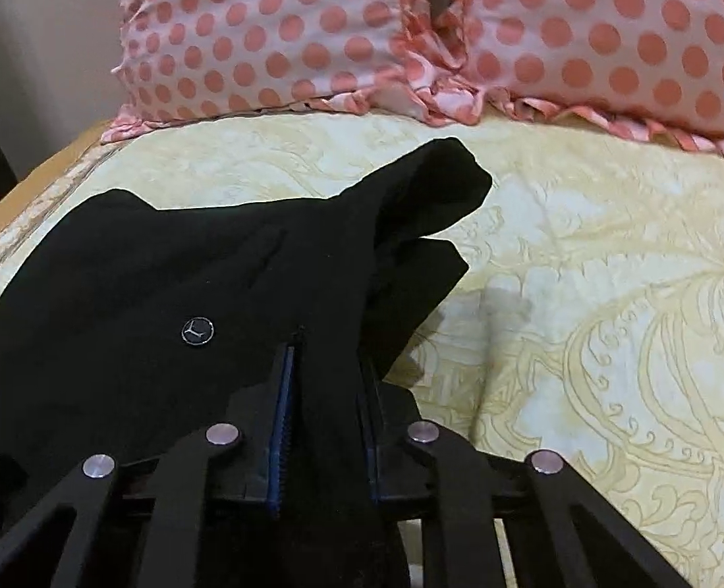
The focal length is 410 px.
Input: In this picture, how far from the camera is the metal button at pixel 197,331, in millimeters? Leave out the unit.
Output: 157
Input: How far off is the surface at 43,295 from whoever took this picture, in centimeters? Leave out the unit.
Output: 19.5
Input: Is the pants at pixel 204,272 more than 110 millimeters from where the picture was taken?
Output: yes
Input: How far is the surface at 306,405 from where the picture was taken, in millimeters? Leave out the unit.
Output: 98
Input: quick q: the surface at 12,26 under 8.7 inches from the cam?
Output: no
